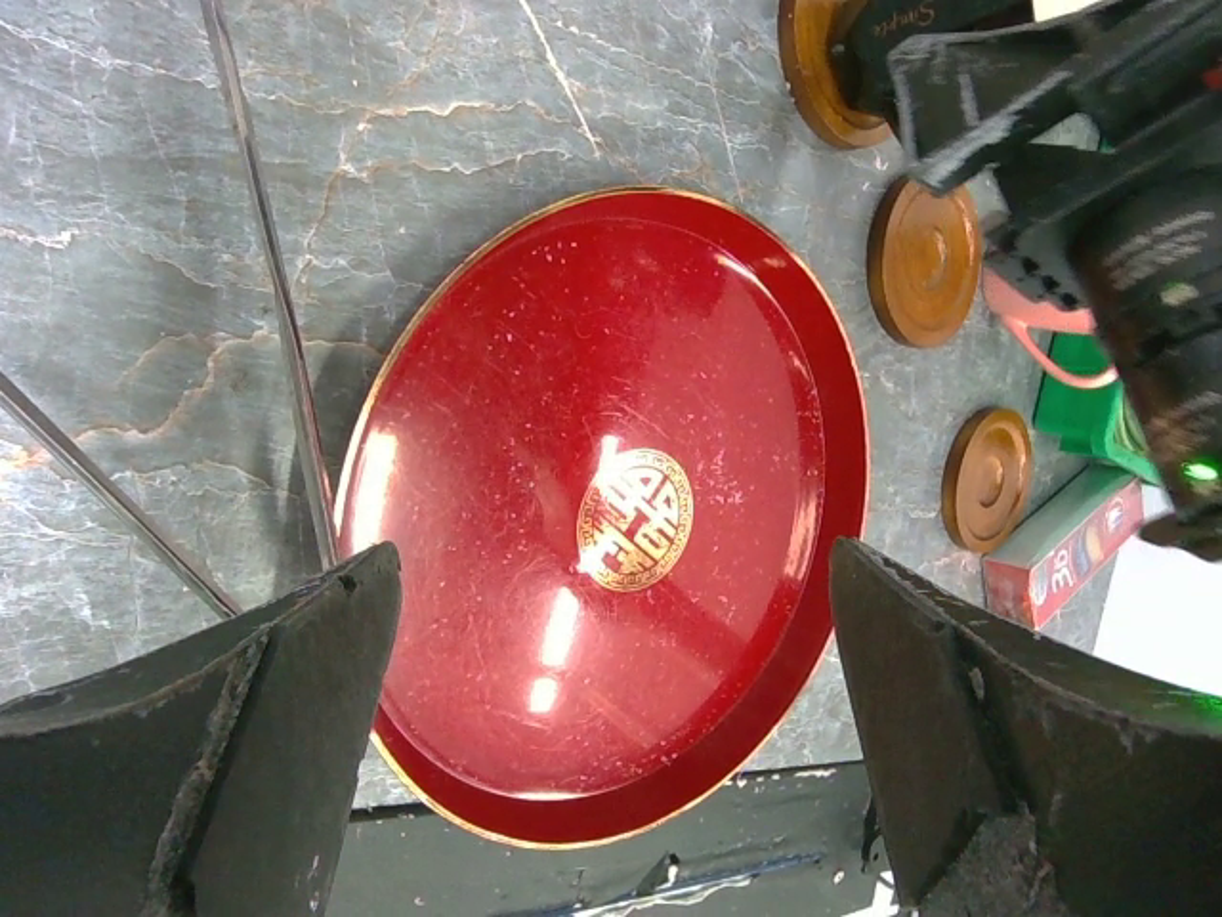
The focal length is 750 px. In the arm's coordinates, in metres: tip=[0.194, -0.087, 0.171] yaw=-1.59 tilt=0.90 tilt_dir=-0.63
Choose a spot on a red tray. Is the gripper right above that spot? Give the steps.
Red tray: at (608, 453)
Spot straight below the gripper: (361, 457)
Offset right in the image ≈ 0.114 m
Offset up in the image ≈ -0.010 m
Image right, in the arm's axes = (cos(yaw), sin(yaw)) = (cos(-1.59), sin(-1.59)) = (-0.019, -1.000)
Image up, in the arm's axes = (-sin(yaw), cos(yaw)) = (1.000, -0.019)
Move = offset right × image right + offset up × image up = 0.114 × (-0.019, -1.000) + (-0.010) × (1.000, -0.019) = (-0.012, -0.114) m
New position = tip + move = (0.194, -0.087) + (-0.012, -0.114) = (0.182, -0.201) m
Distance to move = √((-0.012)² + (-0.114)²) = 0.115 m
Lined up (within 0.02 m)? 0.115 ≥ 0.02, so no
